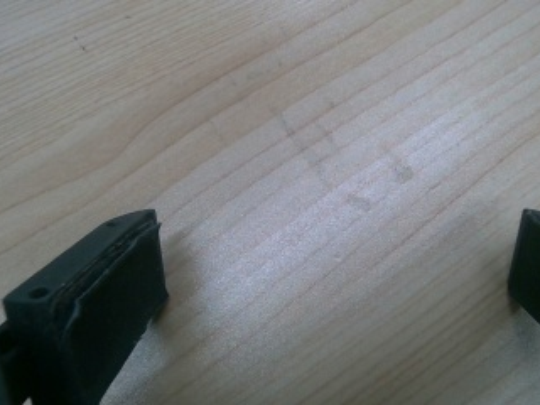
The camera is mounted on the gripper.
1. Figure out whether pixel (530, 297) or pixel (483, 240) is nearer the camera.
pixel (530, 297)
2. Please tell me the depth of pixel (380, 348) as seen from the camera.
3.6 inches
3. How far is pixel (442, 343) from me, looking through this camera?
3.6 inches
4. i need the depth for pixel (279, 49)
4.9 inches
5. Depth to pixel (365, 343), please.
3.7 inches
